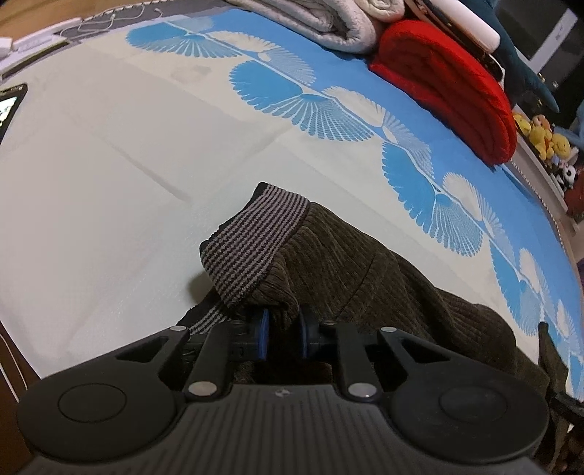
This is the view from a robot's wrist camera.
Next: pixel (71, 133) or pixel (158, 45), which is closer to the camera? Answer in a sentence.
Pretty sure it's pixel (71, 133).
What distance is pixel (391, 44) from the camera at? Tell me briefly.
About 552 mm.
Between pixel (180, 150) and pixel (391, 44), how far is it? Answer in a sentence.
It's about 679 mm.
I need to know: is pixel (180, 150) over 460 mm from the camera?
No
Which of pixel (376, 224) and pixel (395, 49) is the camera farther from? Answer in a sentence.
Pixel (395, 49) is farther.
Estimate the real-world distance between pixel (376, 224) and pixel (366, 25). Answer in a sentence.
My estimate is 628 mm.
Can you measure pixel (395, 49) to pixel (71, 133)? Tell me briefly.
Around 764 mm.
How far away from the viewer does pixel (366, 25) sit? Answer in a sentence.
That's 535 mm.
